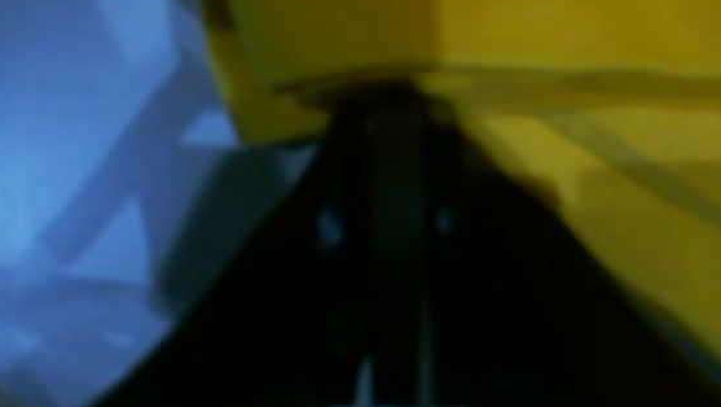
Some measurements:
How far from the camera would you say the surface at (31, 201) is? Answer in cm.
About 16.5 centimeters.
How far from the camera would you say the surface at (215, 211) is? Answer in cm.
About 15.2 centimeters.
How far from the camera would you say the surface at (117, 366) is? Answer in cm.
About 17.5 centimeters.
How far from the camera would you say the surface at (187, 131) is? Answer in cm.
About 14.8 centimeters.
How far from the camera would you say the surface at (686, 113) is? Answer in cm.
About 11.2 centimeters.
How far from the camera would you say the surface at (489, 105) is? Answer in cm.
About 11.5 centimeters.
